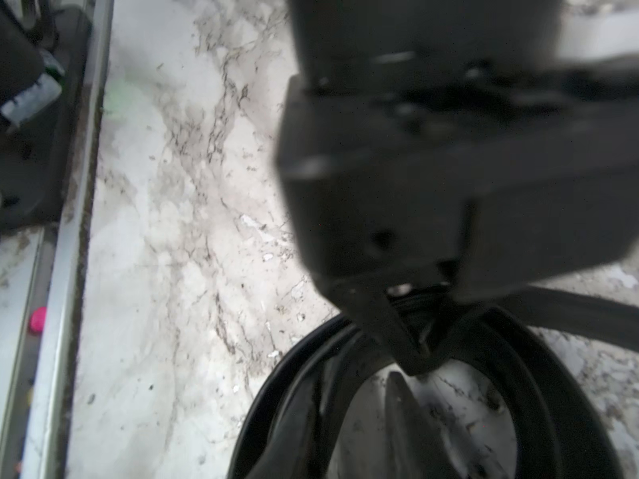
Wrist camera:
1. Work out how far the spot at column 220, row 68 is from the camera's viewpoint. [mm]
222 millimetres or so.
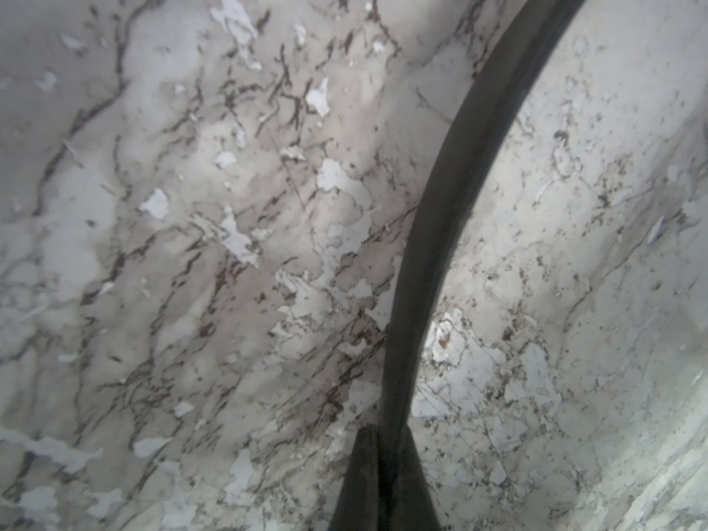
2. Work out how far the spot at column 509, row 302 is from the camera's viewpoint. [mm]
111 millimetres or so.
